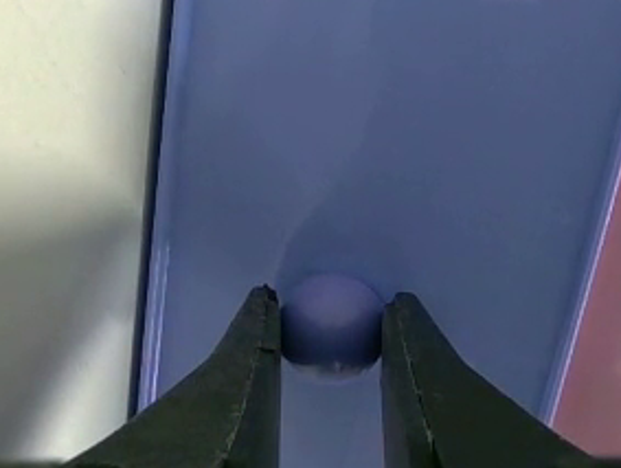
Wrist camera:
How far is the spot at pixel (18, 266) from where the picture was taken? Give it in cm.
11.6 centimetres from the camera.
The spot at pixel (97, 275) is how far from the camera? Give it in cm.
About 14.2 centimetres.
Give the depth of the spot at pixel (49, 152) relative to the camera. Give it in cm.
I'd estimate 11.7 centimetres.
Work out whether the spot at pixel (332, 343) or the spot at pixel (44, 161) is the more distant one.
The farther one is the spot at pixel (332, 343).
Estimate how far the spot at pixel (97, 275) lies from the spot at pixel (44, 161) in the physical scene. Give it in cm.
Around 3.1 centimetres, point to point.
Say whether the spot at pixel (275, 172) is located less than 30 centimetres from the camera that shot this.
Yes
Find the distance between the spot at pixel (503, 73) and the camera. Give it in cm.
Roughly 13.2 centimetres from the viewpoint.
